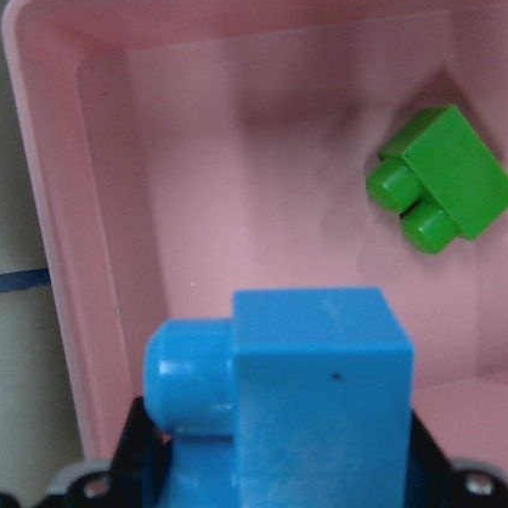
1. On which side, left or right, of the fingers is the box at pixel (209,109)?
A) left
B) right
A
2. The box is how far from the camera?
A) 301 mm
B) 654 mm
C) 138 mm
A
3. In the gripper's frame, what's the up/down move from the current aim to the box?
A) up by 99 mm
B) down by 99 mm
A
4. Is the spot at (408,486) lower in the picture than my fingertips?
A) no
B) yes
B
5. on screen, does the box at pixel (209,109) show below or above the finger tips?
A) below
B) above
B
